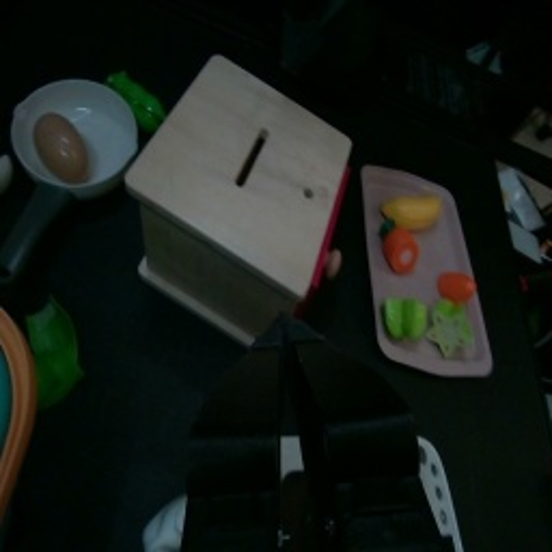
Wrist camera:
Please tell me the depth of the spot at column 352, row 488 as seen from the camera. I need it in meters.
0.071 meters
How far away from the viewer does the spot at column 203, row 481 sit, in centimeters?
7.0 centimeters
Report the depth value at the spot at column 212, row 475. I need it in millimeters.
70 millimeters
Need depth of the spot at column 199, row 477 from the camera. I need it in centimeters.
7.0 centimeters
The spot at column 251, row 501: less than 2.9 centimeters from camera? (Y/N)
N
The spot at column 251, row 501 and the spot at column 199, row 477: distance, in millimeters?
11 millimeters
